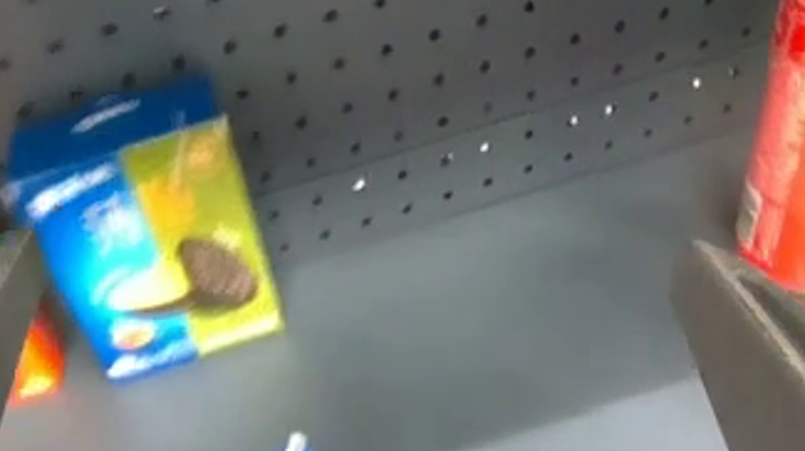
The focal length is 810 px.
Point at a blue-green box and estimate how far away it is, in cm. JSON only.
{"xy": [149, 226], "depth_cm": 37.5}
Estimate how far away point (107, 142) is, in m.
0.355
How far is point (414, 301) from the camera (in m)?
0.448
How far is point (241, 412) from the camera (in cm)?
40.9
